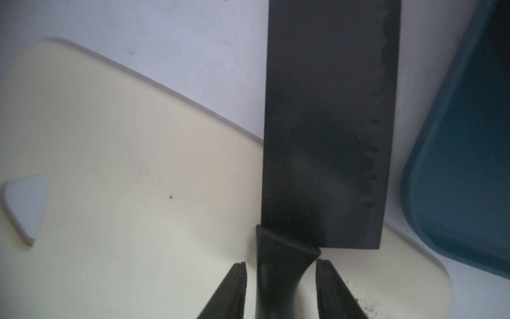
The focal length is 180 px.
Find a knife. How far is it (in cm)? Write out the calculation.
Position in the image: (325, 124)
Edge pixels: (263, 155), (389, 162)
Apparent size = √((389 - 263)² + (162 - 155)²) = 126 px
Actual size ≈ 7.0 cm
Distance from the camera = focal length · actual size / apparent size = 180 · 7.0 / 126 = 10.0 cm
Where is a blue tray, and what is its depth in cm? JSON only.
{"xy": [469, 166], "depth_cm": 9.9}
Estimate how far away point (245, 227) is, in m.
0.11
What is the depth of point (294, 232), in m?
0.10
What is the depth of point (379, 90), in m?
0.10
